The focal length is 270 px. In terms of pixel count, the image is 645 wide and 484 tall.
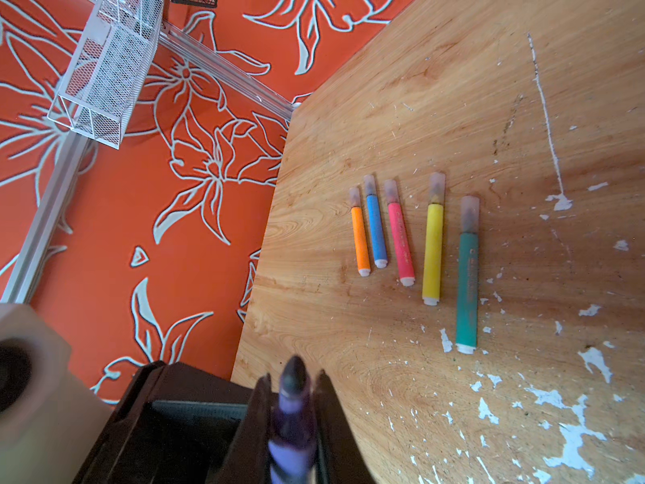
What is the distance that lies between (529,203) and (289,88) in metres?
0.646

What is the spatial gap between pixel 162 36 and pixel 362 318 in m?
0.726

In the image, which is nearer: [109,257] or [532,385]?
[532,385]

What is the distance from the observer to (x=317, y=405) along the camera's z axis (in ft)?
0.247

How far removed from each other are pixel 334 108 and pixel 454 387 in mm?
499

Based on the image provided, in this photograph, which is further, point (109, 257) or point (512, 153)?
point (109, 257)

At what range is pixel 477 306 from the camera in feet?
0.846

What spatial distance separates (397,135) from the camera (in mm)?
394

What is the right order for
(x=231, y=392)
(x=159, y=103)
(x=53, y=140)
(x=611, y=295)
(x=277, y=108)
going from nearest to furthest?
(x=231, y=392) < (x=611, y=295) < (x=53, y=140) < (x=159, y=103) < (x=277, y=108)

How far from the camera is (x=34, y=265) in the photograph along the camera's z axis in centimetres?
42.9

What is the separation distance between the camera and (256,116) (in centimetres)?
74.1

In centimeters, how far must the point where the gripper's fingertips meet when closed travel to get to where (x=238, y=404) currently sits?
3.3

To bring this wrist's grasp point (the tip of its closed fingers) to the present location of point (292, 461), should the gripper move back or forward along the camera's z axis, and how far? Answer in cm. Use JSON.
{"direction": "back", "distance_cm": 3.2}

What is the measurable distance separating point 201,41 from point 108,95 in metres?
0.310

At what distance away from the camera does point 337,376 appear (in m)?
0.362

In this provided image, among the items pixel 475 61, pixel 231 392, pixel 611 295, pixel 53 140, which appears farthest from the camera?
pixel 53 140

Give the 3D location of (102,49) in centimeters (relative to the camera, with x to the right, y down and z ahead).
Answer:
(-37.0, -30.2, 40.7)

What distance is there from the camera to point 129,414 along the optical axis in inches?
4.64

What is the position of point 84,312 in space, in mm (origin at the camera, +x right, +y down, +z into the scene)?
(-467, 130, 486)

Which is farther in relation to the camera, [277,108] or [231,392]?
[277,108]

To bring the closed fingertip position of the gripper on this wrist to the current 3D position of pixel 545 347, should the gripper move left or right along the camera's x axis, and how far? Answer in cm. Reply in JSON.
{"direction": "right", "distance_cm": 17.0}

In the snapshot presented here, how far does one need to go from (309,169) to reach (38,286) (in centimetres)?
55.8

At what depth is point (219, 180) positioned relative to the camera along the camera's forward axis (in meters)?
0.664

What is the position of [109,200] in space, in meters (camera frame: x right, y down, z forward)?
(-0.449, -0.082, 0.519)

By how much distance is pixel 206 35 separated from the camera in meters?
0.601

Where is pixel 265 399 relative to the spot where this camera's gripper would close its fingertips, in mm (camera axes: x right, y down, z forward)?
(-5, -6, -18)
